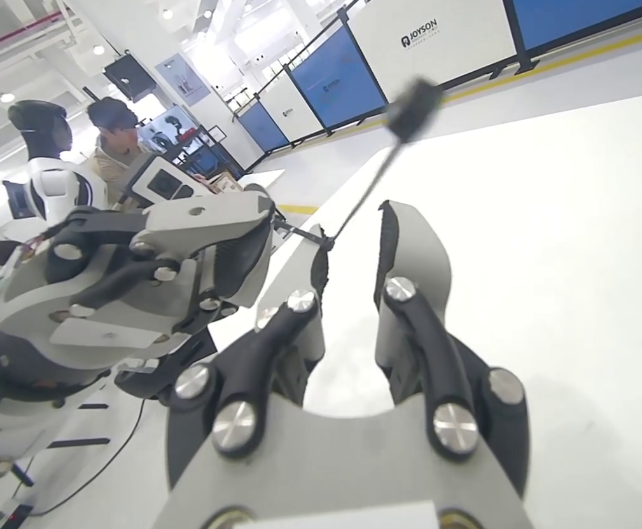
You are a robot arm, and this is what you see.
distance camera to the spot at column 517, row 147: 36.7 cm
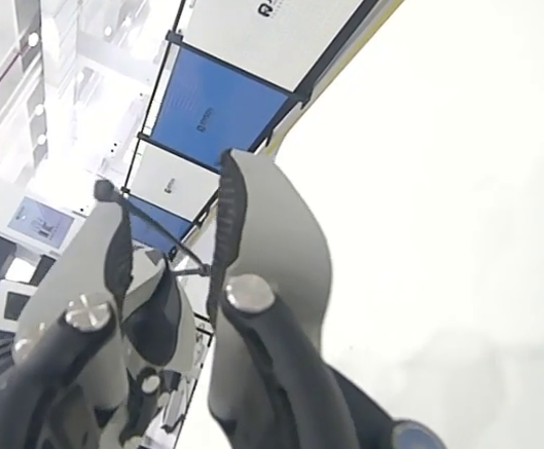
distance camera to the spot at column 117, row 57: 559.7 cm
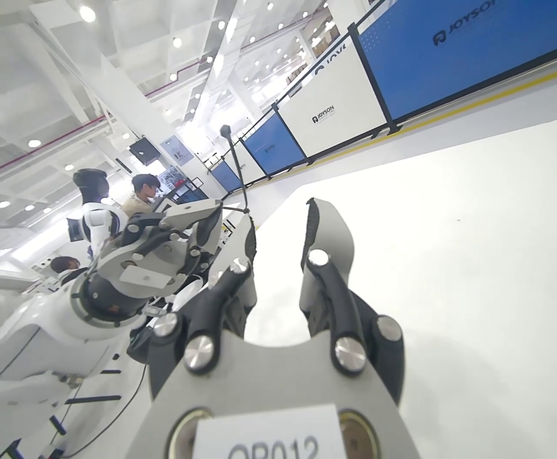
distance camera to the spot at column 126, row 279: 18.0 cm
